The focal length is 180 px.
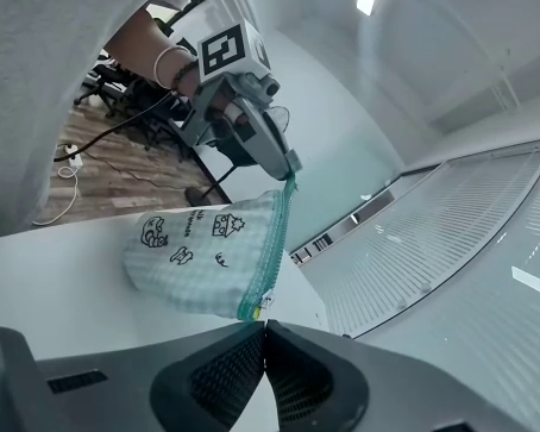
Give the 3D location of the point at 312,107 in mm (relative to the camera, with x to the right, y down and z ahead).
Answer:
(581, -1507, 2310)

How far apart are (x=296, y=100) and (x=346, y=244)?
2.12m

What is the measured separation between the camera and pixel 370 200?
2253 mm

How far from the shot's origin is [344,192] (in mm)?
2309

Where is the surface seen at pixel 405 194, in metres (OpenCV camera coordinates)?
(1.199, -0.212, 1.403)

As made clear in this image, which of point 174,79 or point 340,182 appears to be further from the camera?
point 340,182

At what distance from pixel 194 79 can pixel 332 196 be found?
234.6cm

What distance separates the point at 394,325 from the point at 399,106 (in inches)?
115.20

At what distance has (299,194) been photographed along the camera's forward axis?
7.969 feet

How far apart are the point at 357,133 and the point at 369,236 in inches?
66.24

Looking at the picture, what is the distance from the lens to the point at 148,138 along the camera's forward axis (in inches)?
76.18

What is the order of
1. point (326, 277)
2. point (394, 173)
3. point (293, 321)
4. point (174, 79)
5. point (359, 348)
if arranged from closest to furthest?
point (359, 348) < point (174, 79) < point (293, 321) < point (326, 277) < point (394, 173)

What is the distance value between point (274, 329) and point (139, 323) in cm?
15.3

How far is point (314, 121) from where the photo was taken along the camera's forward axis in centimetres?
231.6

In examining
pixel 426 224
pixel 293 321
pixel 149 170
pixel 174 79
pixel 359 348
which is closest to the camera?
pixel 359 348

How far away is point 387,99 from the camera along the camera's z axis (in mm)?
2118

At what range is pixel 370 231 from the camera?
4.140 ft

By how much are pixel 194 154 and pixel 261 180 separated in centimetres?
121.9

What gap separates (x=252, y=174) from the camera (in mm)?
2558

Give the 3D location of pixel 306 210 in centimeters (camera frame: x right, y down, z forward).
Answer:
(49.2, -8.4, 242.9)

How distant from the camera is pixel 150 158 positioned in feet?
5.72

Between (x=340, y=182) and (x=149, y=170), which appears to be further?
(x=340, y=182)

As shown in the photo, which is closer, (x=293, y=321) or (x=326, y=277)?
(x=293, y=321)
